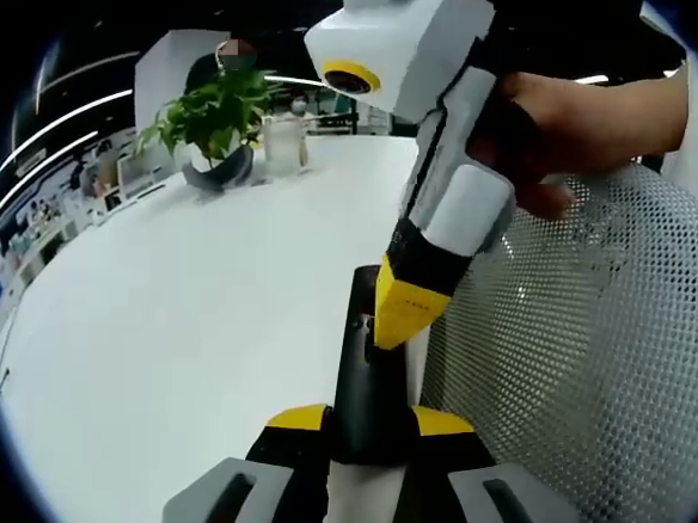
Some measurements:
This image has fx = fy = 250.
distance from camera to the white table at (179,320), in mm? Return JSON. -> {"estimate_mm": 186}
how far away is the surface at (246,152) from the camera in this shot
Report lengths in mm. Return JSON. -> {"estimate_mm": 517}
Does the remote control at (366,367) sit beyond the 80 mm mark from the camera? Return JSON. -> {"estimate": true}
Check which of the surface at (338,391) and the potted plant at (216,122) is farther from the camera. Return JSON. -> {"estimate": "potted plant at (216,122)"}
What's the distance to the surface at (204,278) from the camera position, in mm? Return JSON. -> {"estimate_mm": 235}
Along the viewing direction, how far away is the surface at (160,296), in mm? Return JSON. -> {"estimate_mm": 213}
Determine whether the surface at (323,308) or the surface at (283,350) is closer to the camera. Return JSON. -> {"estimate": "surface at (283,350)"}
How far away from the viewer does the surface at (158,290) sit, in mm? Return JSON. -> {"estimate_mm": 222}
